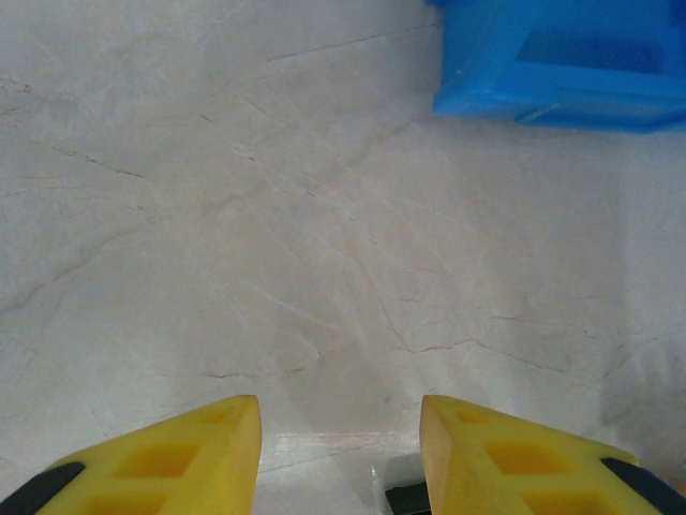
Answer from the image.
I want the one farther from the camera, point (629, 93) or point (134, 427).
point (134, 427)
camera to point (470, 150) distance pls
Report lengths in millimetres. Roughly is fine. Digits only.
217
how far away is point (242, 61) from point (629, 93)
Report lengths in millimetres. Roughly is fine. Digits only.
167
I'd like to know which is nearer the camera: point (242, 61) or point (474, 440).
point (474, 440)
Between point (79, 393) and point (134, 427), what's the distance in millimetres? Roughly is fine. Digits only.
30
Report the point-to-point distance between point (474, 440) and point (27, 142). Report lengths in millimetres. Roughly is fine. Digits only.
214
